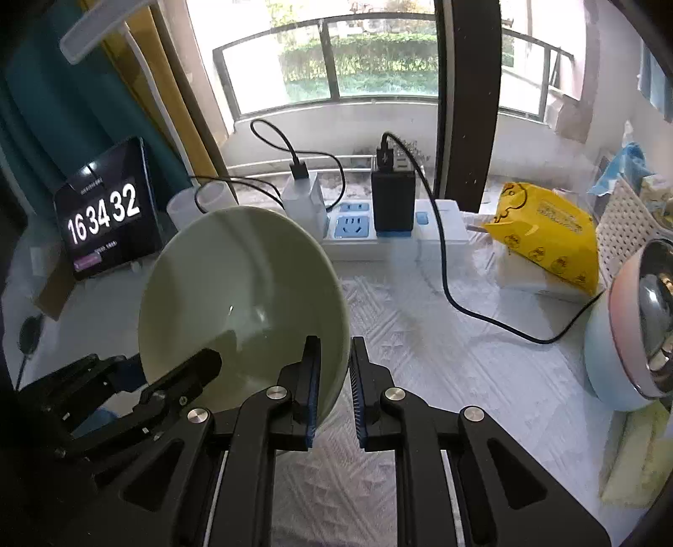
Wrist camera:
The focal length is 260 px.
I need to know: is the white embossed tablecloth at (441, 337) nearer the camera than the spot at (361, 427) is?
no
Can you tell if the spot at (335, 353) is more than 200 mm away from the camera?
no
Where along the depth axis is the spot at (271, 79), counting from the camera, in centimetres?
It's about 136.8 cm away.
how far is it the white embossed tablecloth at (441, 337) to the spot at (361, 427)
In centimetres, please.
Close to 15.3 cm.
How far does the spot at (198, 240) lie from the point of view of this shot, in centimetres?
It's about 12.9 cm away.
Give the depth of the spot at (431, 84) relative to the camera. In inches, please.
Around 49.1 in.
